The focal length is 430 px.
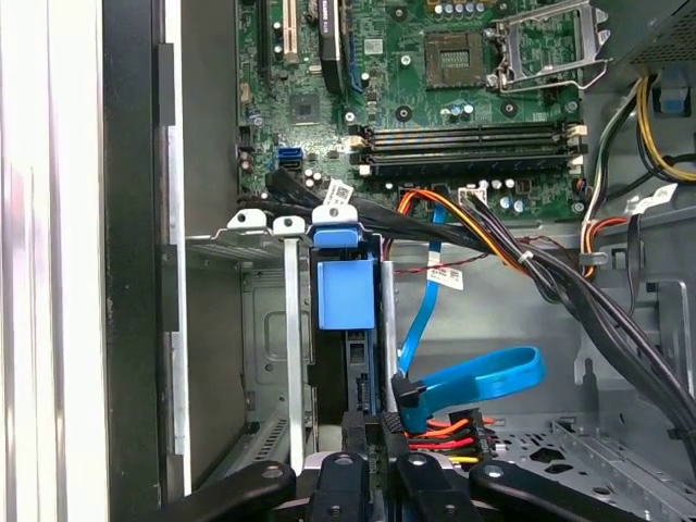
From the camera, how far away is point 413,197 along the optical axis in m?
0.275

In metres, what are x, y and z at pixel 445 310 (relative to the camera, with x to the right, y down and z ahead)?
(0.074, 0.033, 0.320)

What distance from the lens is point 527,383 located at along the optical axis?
170mm

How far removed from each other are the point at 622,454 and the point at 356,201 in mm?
223

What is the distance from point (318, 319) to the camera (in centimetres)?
16.7

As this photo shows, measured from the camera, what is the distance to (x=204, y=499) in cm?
9.6

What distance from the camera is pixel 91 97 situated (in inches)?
13.42

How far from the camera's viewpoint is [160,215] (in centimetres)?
15.6

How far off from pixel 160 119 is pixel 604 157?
0.284 m

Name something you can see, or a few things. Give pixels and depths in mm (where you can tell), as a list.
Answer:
- flat blue cable (479, 381)
- disk (357, 370): 168 mm

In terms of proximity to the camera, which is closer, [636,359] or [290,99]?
[636,359]

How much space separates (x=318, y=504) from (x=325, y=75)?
0.241m

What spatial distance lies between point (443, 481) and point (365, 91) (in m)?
0.274

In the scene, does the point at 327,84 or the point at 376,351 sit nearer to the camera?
the point at 376,351

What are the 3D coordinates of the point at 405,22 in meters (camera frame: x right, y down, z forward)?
(0.044, -0.178, 0.312)

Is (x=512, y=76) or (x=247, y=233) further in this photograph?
(x=512, y=76)

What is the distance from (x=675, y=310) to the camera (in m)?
0.224

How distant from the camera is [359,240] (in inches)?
6.62
